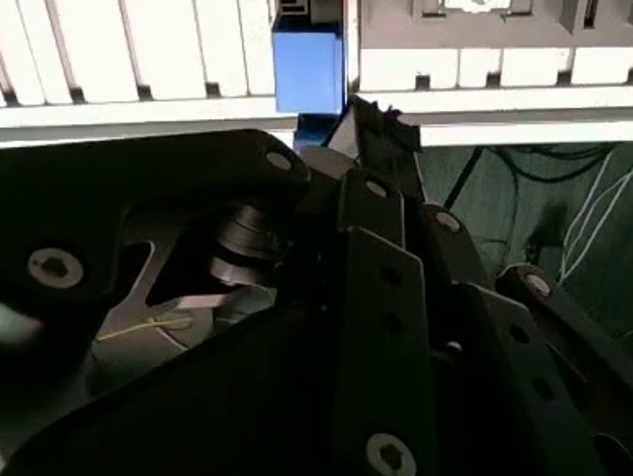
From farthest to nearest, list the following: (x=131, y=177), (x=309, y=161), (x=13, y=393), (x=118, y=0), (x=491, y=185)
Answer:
(x=491, y=185) → (x=118, y=0) → (x=309, y=161) → (x=131, y=177) → (x=13, y=393)

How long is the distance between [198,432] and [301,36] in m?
0.141

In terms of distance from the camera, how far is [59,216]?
0.262 feet

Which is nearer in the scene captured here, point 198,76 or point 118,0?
point 118,0

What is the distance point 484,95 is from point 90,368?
323 millimetres

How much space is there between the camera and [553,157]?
4.331 feet

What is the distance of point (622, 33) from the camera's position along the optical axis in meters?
0.330

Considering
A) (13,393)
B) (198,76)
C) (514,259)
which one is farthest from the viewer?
(514,259)

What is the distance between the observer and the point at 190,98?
1.221 feet

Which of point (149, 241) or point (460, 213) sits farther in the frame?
point (460, 213)

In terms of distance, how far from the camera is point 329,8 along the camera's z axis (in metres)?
0.184

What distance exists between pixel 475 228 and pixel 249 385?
4.584 feet

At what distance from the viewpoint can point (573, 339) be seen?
4.37 inches

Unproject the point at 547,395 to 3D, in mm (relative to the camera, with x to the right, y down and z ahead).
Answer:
(30, 21, 85)

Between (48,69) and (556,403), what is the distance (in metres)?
0.353

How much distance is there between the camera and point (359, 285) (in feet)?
0.297

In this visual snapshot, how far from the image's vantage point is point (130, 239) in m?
0.091

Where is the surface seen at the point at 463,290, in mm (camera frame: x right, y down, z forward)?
(24, 8, 104)

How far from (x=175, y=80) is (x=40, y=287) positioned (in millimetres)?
312

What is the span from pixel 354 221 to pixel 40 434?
0.202 ft

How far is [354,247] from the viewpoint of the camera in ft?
0.323

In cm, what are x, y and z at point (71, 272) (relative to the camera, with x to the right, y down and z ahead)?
(-2.8, 0.4, 7.4)

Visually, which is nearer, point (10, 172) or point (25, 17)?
point (10, 172)
